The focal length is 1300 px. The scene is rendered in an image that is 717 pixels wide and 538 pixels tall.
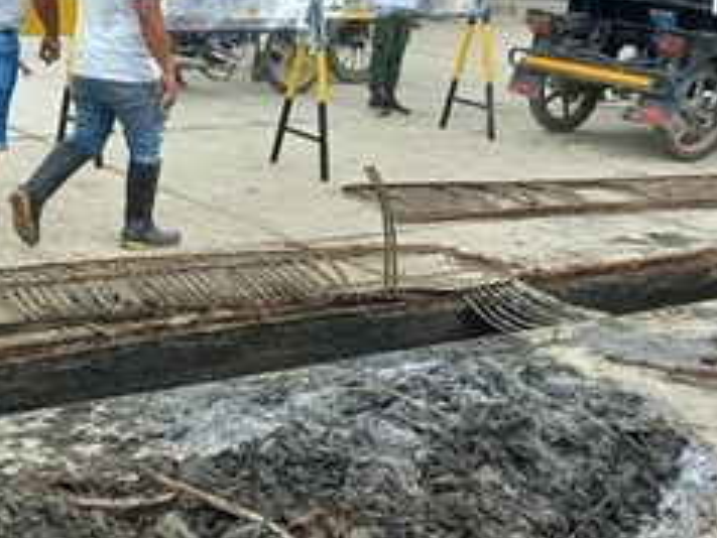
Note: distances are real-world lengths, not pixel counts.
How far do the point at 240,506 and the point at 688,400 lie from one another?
206 cm

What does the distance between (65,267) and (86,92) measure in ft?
2.87

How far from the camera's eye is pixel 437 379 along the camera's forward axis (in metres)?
4.76

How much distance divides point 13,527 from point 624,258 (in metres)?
4.15

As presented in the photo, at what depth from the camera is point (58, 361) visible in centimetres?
478

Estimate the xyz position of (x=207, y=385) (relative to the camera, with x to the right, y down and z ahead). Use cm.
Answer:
(-54, 42, 465)

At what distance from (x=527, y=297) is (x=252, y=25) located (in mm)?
2841

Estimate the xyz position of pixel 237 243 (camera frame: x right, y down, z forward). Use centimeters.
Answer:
(-59, -13, 632)

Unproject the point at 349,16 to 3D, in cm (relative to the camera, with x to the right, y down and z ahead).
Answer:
(-6, -170, 874)

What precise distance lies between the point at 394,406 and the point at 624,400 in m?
0.92

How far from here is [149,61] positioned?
19.1 feet

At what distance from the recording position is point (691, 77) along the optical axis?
30.4 ft

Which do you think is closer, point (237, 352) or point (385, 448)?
point (385, 448)

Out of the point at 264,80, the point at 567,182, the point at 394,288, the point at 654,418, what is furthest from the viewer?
the point at 264,80

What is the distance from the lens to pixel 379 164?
8.43 meters

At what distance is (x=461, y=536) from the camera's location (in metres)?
3.63

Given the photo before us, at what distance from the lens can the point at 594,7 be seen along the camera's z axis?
1007 cm

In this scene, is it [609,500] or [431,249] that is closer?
[609,500]

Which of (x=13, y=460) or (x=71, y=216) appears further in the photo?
(x=71, y=216)

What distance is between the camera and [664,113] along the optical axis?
9123 millimetres

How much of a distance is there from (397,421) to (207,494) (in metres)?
0.84

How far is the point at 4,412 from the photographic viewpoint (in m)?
4.69

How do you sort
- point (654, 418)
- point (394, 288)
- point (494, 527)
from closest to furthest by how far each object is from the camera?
1. point (494, 527)
2. point (654, 418)
3. point (394, 288)
